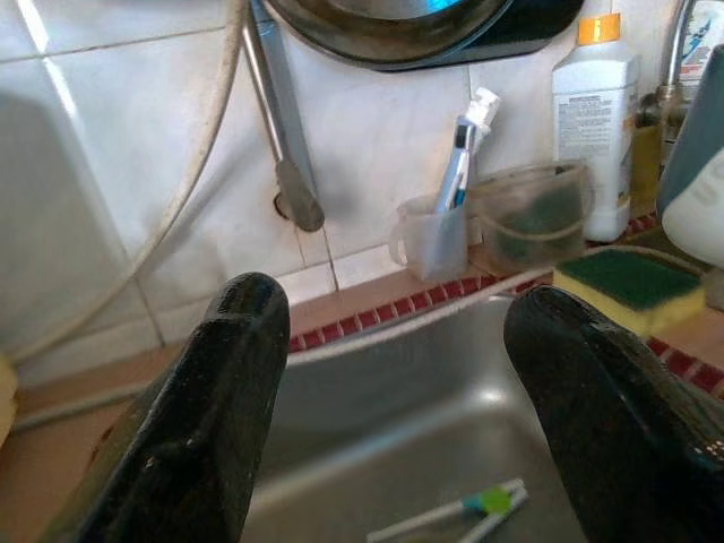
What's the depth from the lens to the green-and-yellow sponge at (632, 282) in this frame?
I'd say 37.5 cm.

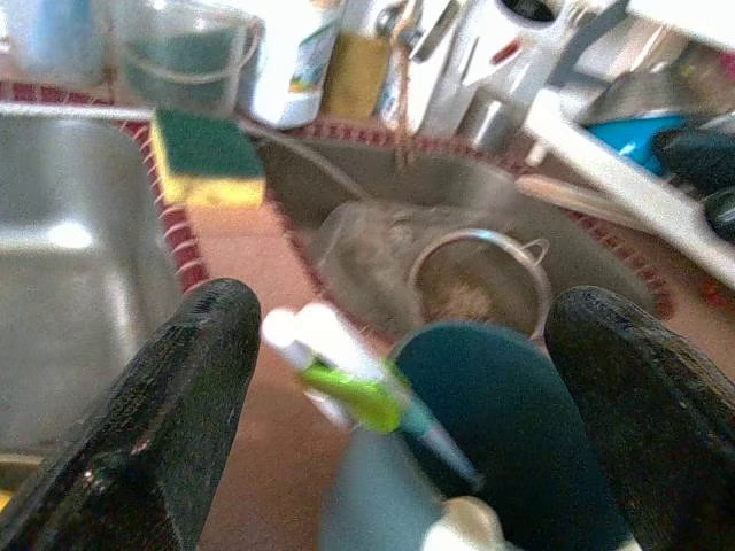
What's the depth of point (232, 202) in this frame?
I'd say 34.2 cm.

